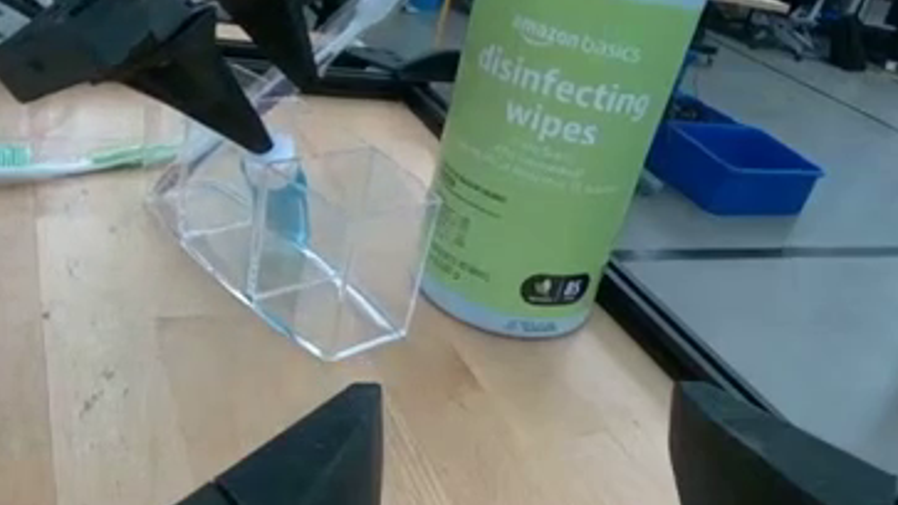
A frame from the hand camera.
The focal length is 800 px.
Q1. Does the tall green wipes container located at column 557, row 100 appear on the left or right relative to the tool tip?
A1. Right

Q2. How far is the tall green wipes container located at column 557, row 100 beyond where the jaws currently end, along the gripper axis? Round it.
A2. 27 cm

